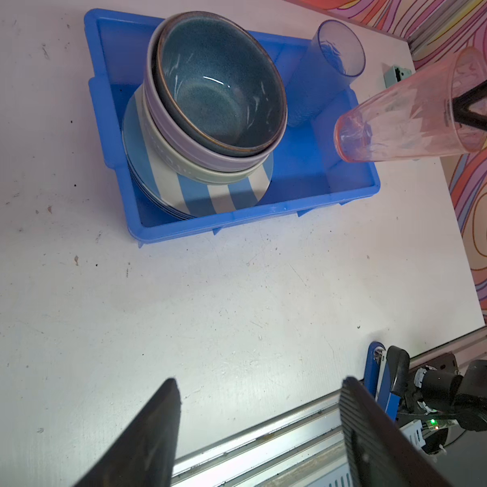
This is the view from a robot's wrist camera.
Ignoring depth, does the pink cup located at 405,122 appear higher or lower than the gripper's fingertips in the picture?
Higher
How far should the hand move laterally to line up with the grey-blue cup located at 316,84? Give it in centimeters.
8.6 cm to the right
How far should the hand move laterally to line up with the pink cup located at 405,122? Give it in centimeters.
15.6 cm to the right
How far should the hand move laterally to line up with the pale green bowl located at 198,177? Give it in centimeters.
6.5 cm to the left
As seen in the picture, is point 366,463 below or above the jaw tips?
Below
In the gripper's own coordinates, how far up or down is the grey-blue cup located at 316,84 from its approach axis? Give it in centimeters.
9.8 cm up
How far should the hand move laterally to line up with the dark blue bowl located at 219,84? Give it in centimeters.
4.6 cm to the left
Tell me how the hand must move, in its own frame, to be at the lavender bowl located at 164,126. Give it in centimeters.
8.5 cm to the left, then 6.2 cm up, then 20.8 cm forward
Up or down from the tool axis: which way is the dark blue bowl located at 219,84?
Up
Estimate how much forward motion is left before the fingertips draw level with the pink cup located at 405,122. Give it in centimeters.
Roughly 24.5 cm
